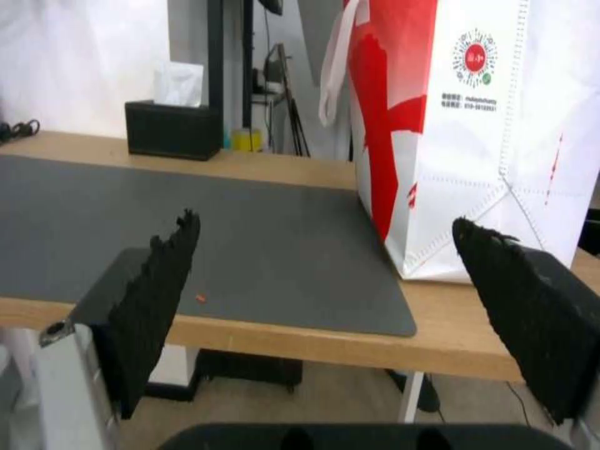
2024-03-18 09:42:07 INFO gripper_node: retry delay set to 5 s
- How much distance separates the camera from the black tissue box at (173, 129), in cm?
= 73.2
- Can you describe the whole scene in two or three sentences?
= A light wooden table holds a dark grey mat, with a black tissue box near the back and a large red and white bag on the right. Two dark, rough-edged gripper jaws reach in from the left and right sides. Behind the table are pale walls and some dark equipment, and a light brown floor shows below.
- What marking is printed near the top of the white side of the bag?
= It has a round, dotted code with a red circle in the middle and small lines of text below it.
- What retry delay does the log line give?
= 5 s
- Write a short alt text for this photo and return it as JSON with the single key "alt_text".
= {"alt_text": "A gripper's two dark jaws in front of a wooden table with a grey mat, a black tissue box and a red and white bag"}
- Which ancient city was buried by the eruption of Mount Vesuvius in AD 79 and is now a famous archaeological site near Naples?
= The city was Pompeii.
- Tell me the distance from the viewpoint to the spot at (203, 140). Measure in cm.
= 74.2
